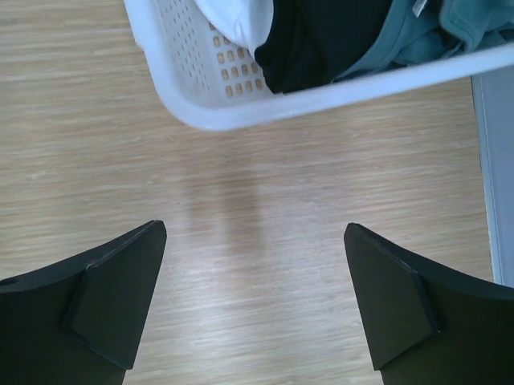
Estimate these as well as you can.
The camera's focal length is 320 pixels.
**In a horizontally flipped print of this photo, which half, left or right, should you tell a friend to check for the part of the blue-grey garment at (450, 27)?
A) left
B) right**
A)

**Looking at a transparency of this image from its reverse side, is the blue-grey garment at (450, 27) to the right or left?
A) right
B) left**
B)

